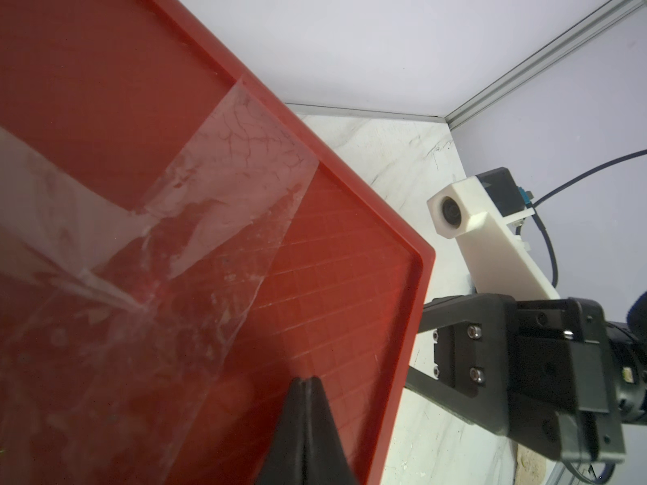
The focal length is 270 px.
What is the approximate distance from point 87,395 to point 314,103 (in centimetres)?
46.8

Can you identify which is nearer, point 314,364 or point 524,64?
point 314,364

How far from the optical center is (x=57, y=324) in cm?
7.2

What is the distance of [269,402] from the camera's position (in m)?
0.09

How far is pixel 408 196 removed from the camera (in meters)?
0.52

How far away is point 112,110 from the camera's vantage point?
0.09 meters

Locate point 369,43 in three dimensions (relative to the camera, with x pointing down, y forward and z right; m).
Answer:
(-0.258, 0.377, 0.062)

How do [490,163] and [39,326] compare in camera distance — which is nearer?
[39,326]

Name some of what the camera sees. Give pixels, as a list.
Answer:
- clear tape strips [220, 190]

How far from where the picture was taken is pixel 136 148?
9.0 centimetres

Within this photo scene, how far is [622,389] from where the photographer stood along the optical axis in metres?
0.15

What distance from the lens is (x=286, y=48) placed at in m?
0.33

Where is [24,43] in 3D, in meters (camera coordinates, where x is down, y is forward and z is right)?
(-0.059, 0.079, -0.094)

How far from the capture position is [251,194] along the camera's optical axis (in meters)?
0.11

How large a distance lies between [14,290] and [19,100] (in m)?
0.05

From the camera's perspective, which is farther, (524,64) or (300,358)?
(524,64)

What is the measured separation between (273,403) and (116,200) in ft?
0.27

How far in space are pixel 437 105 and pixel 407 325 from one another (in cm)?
63.5
